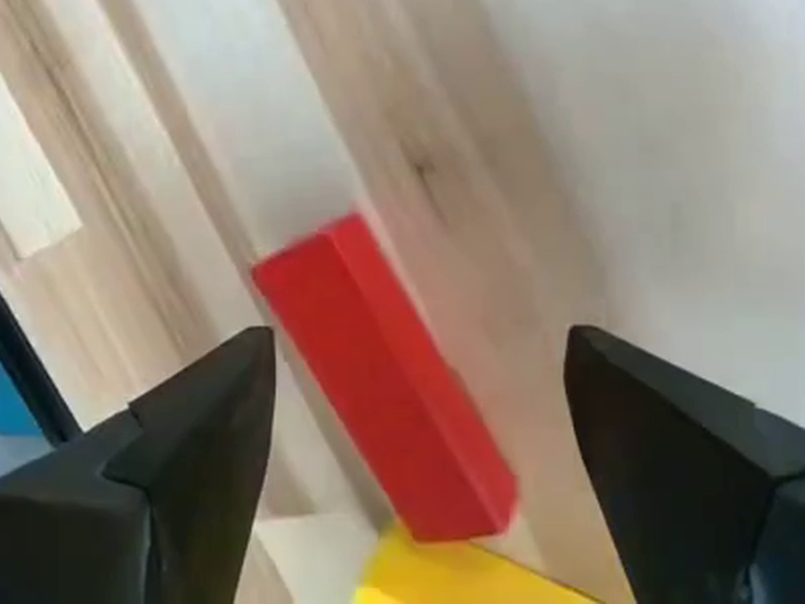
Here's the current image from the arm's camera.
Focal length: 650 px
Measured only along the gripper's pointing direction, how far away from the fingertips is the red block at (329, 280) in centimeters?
~2.2 cm.
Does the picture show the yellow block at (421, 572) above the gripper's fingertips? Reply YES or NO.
NO.
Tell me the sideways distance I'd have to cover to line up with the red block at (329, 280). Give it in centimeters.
1.6 cm left.
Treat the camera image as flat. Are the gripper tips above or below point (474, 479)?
Above.
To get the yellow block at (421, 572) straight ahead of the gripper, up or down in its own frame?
Down.
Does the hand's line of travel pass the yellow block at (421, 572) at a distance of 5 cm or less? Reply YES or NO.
NO.
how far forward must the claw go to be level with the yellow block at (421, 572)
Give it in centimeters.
~1.8 cm.
